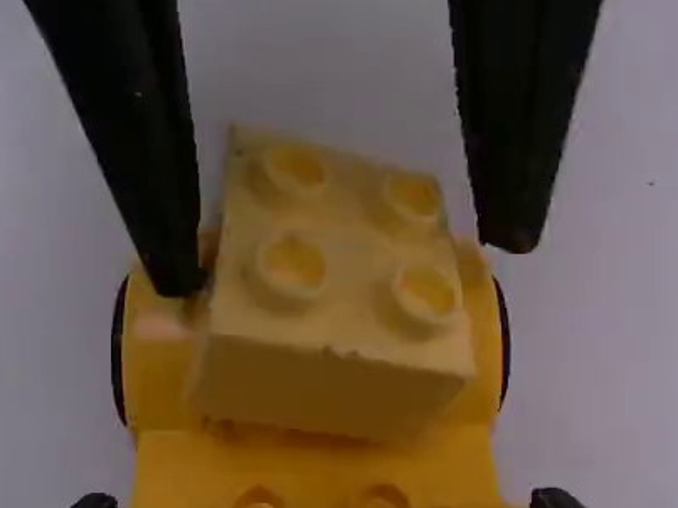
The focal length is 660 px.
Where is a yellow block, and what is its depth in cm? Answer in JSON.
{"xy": [339, 332], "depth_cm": 7.8}
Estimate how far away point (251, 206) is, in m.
0.084
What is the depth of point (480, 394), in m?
0.095
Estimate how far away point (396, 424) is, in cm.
8.7
